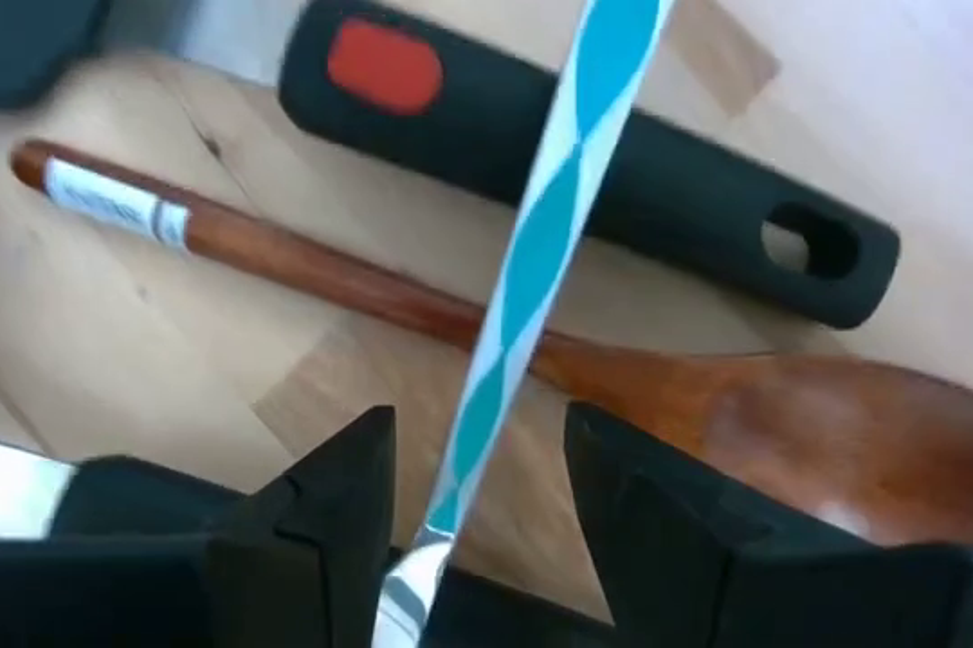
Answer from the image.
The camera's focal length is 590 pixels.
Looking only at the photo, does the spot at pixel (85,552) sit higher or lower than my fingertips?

Lower

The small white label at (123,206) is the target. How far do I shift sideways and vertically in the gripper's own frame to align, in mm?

Left by 77 millimeters and up by 38 millimeters

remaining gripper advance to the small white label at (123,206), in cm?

Roughly 3.1 centimeters

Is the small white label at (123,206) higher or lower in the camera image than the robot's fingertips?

Higher

